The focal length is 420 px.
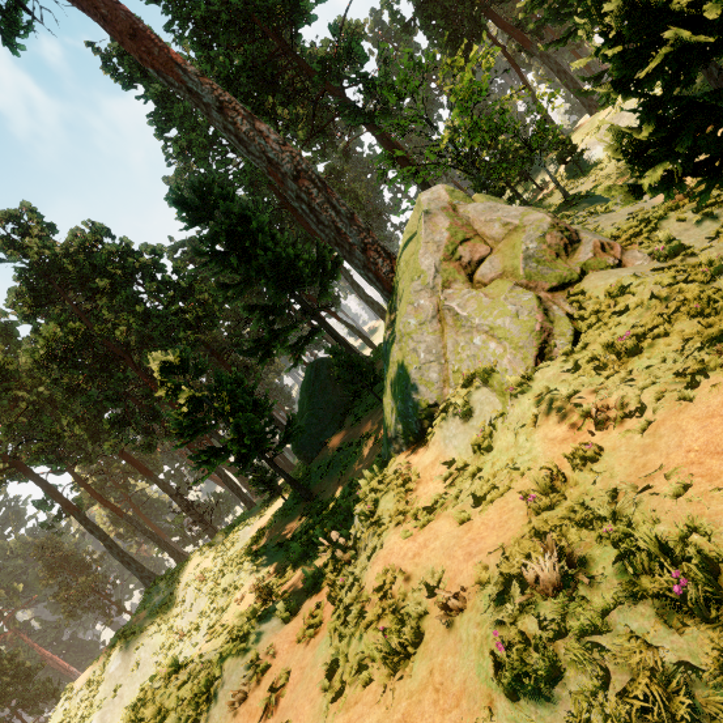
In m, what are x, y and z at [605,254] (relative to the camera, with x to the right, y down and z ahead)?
(5.36, -2.33, 9.10)

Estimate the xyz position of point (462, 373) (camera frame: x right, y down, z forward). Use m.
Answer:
(2.23, 0.27, 9.18)

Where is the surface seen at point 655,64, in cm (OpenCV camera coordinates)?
(234, -235, 332)

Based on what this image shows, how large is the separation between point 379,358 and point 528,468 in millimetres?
18642

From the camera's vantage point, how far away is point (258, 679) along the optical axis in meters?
8.64

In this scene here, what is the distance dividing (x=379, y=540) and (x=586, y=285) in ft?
21.8

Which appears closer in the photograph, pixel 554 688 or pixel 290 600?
pixel 554 688

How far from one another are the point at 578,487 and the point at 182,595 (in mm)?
29214

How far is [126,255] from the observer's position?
1193 inches

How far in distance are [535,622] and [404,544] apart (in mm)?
3636

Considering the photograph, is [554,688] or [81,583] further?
[81,583]

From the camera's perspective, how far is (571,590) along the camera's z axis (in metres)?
3.57

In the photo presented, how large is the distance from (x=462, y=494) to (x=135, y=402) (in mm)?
39770

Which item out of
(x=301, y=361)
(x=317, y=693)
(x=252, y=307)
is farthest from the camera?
(x=301, y=361)

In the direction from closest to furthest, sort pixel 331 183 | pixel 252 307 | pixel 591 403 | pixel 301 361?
pixel 591 403, pixel 252 307, pixel 301 361, pixel 331 183

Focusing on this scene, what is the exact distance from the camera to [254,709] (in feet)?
26.6

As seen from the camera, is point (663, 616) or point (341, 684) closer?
point (663, 616)

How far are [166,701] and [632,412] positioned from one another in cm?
1256

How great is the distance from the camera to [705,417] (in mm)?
4261

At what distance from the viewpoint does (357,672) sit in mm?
5932

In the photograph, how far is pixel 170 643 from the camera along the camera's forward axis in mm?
24500

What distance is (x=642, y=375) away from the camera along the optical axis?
18.8 ft

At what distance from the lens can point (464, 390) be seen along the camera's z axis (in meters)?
8.83
